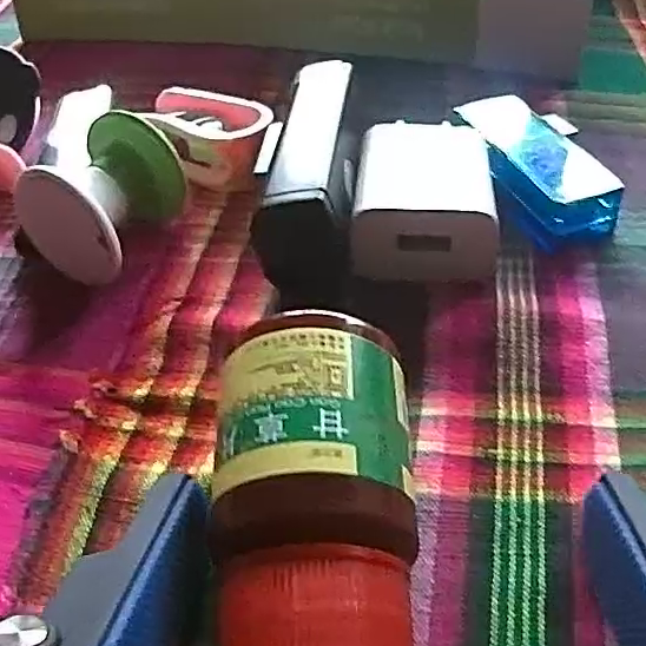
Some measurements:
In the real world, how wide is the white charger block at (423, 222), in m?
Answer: Approximately 0.031 metres.
